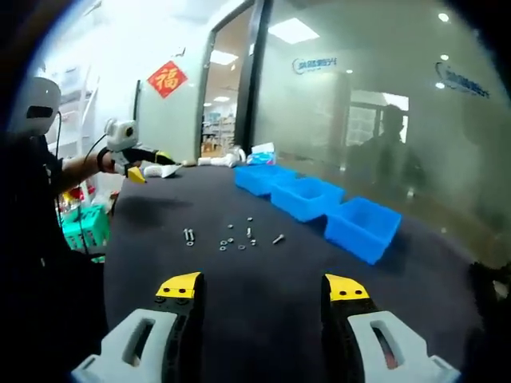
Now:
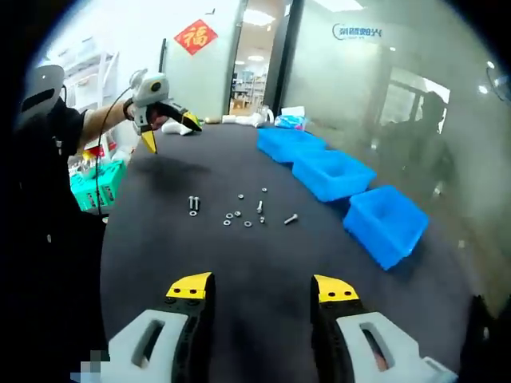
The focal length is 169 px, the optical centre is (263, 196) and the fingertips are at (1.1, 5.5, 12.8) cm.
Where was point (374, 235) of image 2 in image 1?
[356, 238]
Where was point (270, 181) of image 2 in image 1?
[253, 211]
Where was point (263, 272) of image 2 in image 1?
[262, 284]
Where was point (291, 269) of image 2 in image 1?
[285, 279]
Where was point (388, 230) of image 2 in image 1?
[365, 230]
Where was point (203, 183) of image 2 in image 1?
[192, 217]
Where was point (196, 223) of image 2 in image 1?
[193, 251]
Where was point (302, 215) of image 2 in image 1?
[287, 235]
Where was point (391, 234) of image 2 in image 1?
[369, 232]
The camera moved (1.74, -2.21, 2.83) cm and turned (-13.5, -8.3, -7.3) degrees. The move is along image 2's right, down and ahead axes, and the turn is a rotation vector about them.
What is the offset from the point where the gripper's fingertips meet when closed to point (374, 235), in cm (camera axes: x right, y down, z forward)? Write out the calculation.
Same point in image 1: (356, 238)
Lens distortion: noticeable, but triangulation still works here
Corrected for the turn = (356, 238) rotated by (13.5, 8.3, 7.3) degrees = (382, 213)
Disparity in y = 213 − 235 = -22 px
Pixels from centre = 213 − 196 = 17 px
Depth = (focal length × move down − pixels from centre × move ahead) / disparity = (169 × (-2.21) − 17 × 2.83) / (-22) = (-373.49 − 48.11) / (-22) = -421.6 / (-22) = 19.2 cm
Right of the camera ≈ 15.4 cm
Down from the camera ≈ 5.4 cm
Offset = (right, down, depth) − fingertips = (15.4, 5.4, 19.2) − (1.1, 5.5, 12.8) = (14.3, -0.1, 6.4) cm
Is that point where the fingertips would close? no
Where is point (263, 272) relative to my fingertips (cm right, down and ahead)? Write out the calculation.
Same point in image 1: (262, 284)
Lens distortion: too large to triangulate
Depth ≈ 16.7 cm
Right of the camera ≈ 0.0 cm
Down from the camera ≈ 8.1 cm
Offset = (right, down, depth) − fingertips = (0.0, 8.1, 16.7) − (1.1, 5.5, 12.8) = (-1.1, 2.6, 3.9) cm
Is that point where the fingertips would close? no
